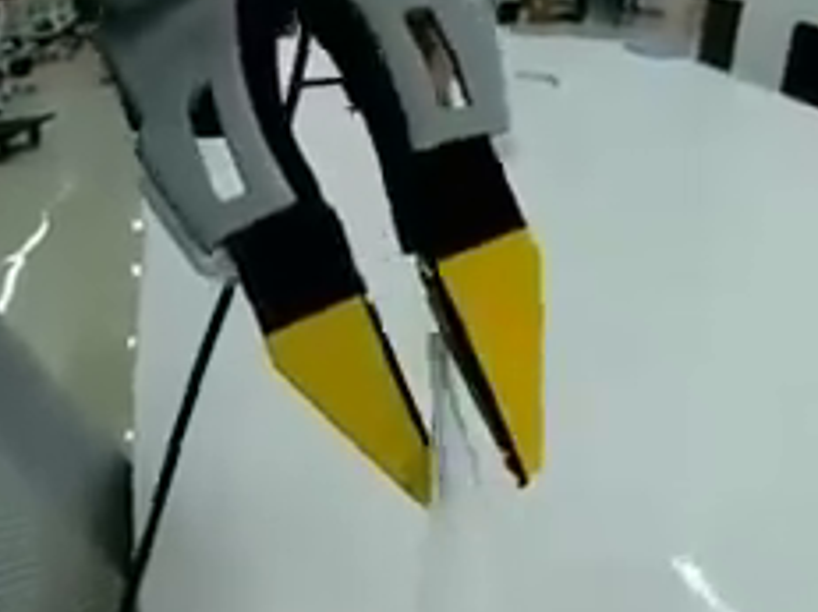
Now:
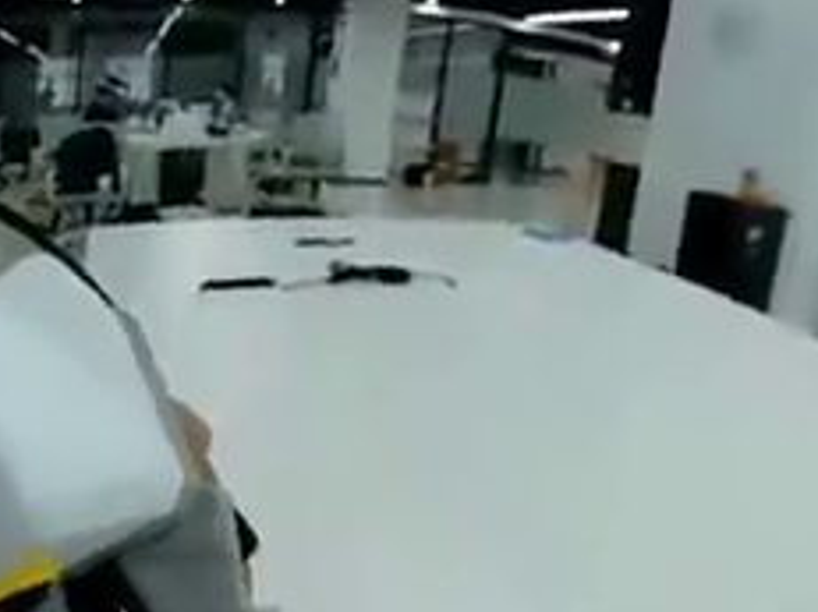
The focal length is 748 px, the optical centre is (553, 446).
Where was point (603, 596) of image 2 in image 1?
[722, 350]
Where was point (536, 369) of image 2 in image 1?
[645, 158]
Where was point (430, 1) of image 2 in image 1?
out of view
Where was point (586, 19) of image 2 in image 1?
out of view
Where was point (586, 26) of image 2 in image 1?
out of view
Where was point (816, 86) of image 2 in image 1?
out of view
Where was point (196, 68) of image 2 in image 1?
out of view
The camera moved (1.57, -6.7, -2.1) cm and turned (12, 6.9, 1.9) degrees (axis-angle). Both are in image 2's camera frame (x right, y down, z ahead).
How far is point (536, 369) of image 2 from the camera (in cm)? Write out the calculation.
In image 1: (645, 158)
Lens distortion: too large to triangulate
Estimated depth ≈ 91.0 cm
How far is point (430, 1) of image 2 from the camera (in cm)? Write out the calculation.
In image 1: out of view, so can't triangulate
Estimated depth ≈ 527.9 cm
